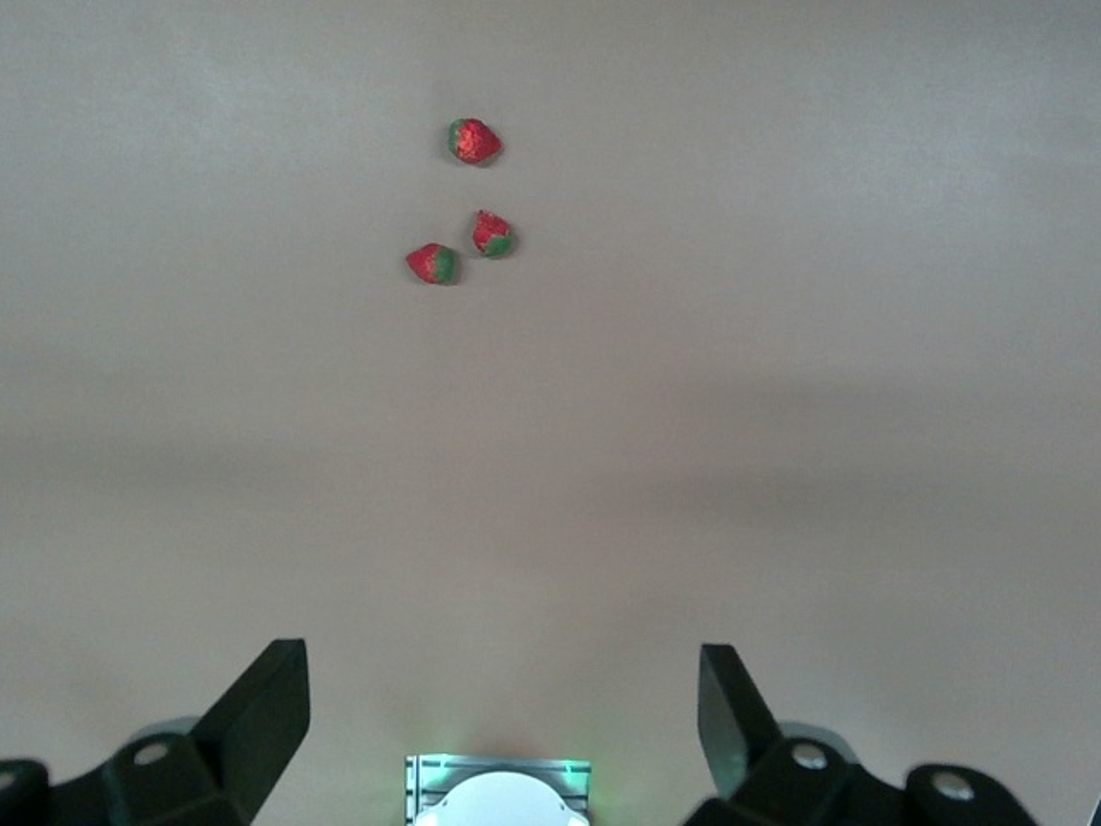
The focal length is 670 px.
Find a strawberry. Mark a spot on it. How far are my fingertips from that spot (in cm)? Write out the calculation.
Where the fingertips would meet: at (511, 658), depth ≈ 16.4 cm
Strawberry: at (430, 262), depth ≈ 53.1 cm
Forward = object depth - fingertip depth = 53.1 - 16.4 = 36.7 cm
Right of the fingertips ≈ -8.8 cm
Down from the fingertips ≈ -18.2 cm
Straight-line distance = sqrt(forward^2 + right^2 + down^2) = sqrt(36.7^2 + (-8.8)^2 + (-18.2)^2) = 41.9 cm
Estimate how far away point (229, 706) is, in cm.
12.1
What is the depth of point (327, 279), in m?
0.55
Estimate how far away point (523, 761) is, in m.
0.70
